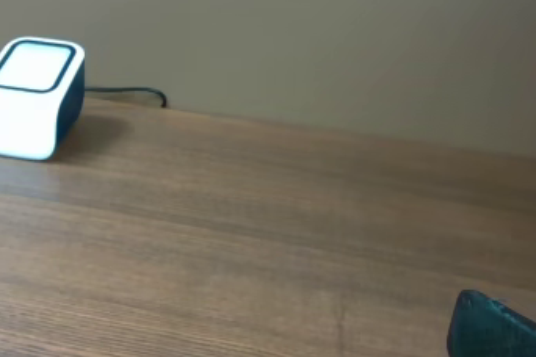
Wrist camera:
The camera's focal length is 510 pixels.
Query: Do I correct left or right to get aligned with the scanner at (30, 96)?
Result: Left, that's it.
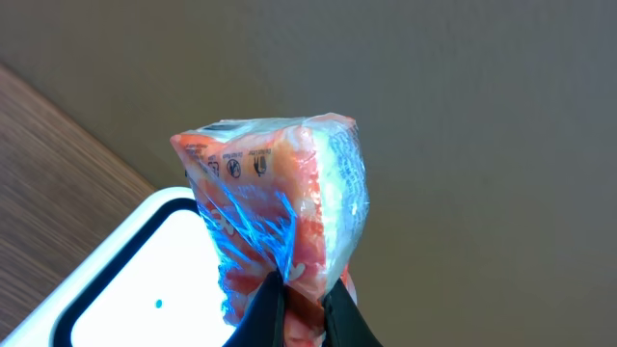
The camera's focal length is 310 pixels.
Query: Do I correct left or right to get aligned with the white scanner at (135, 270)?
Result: Left, that's it.
